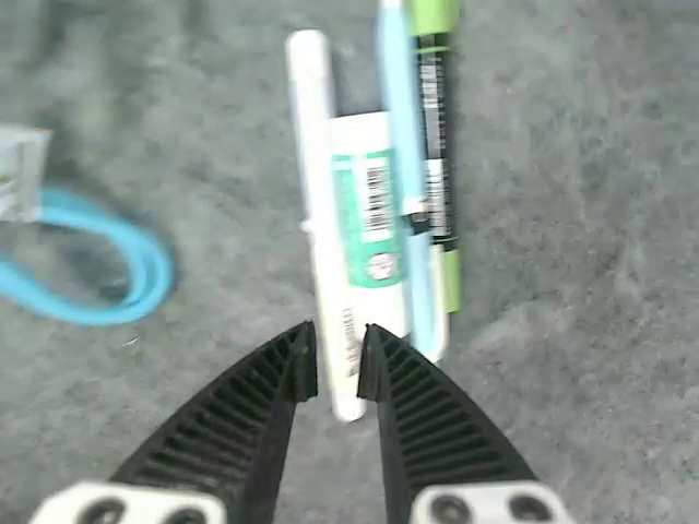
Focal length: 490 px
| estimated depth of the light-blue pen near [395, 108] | 0.17 m |
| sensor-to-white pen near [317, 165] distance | 0.17 m |
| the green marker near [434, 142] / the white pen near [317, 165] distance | 0.04 m |
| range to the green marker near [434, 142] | 0.18 m |
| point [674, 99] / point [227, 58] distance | 0.16 m |
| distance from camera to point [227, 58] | 0.17 m |
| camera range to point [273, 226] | 0.19 m |
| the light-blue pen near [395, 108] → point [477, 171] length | 0.04 m |
